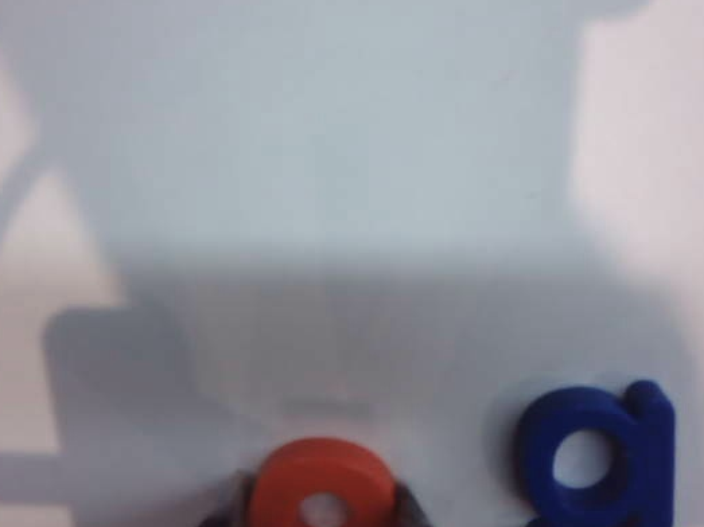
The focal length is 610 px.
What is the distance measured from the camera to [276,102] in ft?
0.272

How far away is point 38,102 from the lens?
8.5 cm

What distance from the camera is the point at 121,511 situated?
10.4 cm

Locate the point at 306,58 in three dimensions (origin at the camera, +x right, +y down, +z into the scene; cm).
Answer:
(-0.6, -2.7, 8.1)

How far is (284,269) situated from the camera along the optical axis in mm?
90

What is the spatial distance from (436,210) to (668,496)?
0.056 m

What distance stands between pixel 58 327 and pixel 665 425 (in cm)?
9.1

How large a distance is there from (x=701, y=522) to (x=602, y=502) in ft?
0.066

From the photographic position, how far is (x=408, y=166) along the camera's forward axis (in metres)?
0.084

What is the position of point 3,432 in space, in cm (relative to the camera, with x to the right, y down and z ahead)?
(-5.6, 2.7, 10.1)

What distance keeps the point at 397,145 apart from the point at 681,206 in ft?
0.132

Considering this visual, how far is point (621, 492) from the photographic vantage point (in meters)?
0.092

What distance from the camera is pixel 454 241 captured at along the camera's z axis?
0.087 metres

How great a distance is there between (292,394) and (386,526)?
2.4 centimetres

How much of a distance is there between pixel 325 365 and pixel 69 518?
0.052 metres

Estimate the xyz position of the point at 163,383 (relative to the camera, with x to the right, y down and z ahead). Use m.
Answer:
(-0.029, 0.019, 0.097)

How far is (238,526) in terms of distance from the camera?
0.090 m

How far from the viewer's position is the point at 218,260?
90mm
